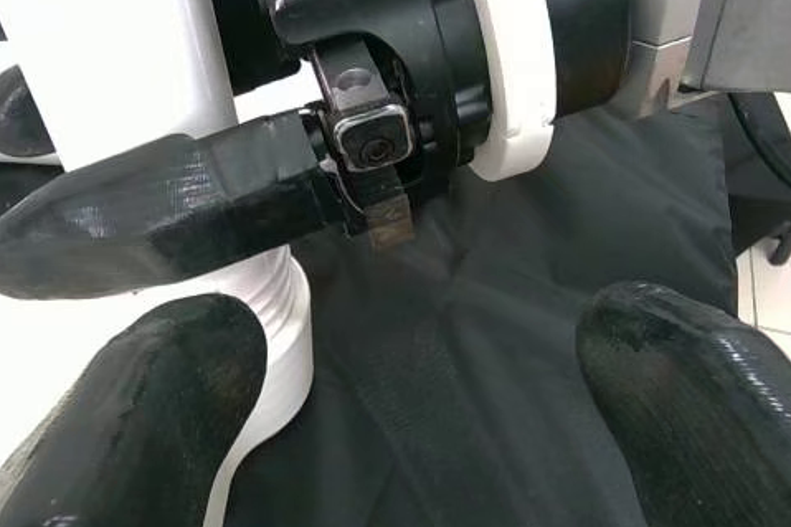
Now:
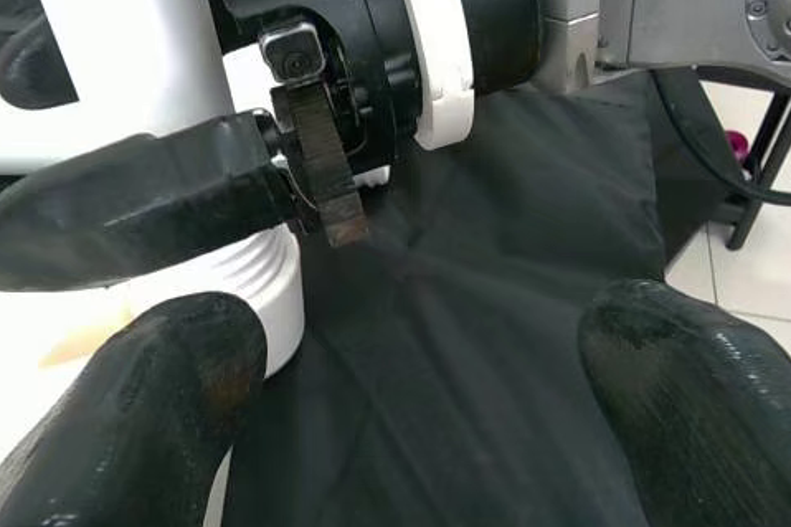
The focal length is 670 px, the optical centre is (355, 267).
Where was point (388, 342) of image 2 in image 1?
[423, 380]
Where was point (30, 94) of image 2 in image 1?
moved
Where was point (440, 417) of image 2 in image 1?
[478, 475]
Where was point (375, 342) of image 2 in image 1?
[408, 379]
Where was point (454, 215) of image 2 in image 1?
[502, 234]
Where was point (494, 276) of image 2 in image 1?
[545, 308]
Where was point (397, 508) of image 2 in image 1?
out of view
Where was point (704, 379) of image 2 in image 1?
on the gripper
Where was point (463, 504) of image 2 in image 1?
out of view
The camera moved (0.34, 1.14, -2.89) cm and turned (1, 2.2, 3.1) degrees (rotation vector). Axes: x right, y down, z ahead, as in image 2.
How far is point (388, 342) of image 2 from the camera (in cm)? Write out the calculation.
In image 1: (423, 380)
Lens distortion: small
With the camera's turn undone = (423, 380) rotated by (-1, -2.2, -3.1) degrees = (404, 389)
Shift in y = 389 - 342 = 47 px
Pixels from centre = 389 - 267 = 122 px
Depth = (focal length × move down - pixels from centre × move ahead) / shift = (670 × 1.14 - 122 × (-2.89)) / 47 = (763.8 - (-352.58)) / 47 = 1116.38 / 47 = 23.8 cm
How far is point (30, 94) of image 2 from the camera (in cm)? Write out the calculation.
In image 1: it moved, so can't triangulate
Depth by eye ≈ 16.4 cm
